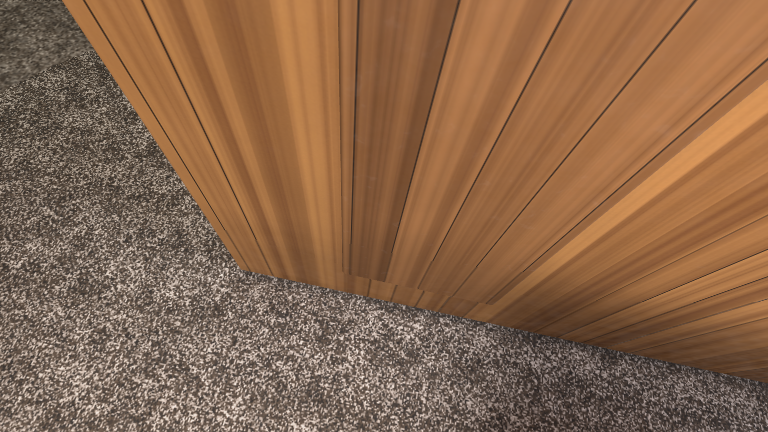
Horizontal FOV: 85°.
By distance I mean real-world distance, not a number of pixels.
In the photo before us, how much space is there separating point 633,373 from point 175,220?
1.616 metres

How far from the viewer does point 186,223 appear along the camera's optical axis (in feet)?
4.815

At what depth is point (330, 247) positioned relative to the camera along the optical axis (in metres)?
1.071

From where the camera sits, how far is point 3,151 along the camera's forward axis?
5.032ft

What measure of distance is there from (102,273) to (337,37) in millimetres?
1292

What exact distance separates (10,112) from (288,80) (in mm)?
1682

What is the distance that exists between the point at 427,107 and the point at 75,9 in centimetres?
45.8

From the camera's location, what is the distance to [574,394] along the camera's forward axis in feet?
4.331

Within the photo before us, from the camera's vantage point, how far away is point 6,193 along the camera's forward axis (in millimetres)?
1462

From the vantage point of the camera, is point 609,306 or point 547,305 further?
point 547,305

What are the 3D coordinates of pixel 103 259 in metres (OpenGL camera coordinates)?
(-0.924, -0.143, -1.388)

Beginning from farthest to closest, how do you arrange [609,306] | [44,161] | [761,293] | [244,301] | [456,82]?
[44,161]
[244,301]
[609,306]
[761,293]
[456,82]

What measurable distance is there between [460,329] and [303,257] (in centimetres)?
57.7

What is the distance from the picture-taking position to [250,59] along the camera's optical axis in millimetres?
544

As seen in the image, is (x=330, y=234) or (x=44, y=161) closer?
(x=330, y=234)

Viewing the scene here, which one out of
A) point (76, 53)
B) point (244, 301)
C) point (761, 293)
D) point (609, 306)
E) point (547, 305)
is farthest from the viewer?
point (76, 53)

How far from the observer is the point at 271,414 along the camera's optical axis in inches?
48.26

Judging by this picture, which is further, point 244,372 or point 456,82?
point 244,372

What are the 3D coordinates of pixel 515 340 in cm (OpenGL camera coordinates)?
(43.1, -40.8, -138.0)

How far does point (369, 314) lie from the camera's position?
1.379 m

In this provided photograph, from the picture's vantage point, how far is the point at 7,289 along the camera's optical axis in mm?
1321

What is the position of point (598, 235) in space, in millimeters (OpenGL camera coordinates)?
(388, -35, -763)

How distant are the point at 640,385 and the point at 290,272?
3.852ft
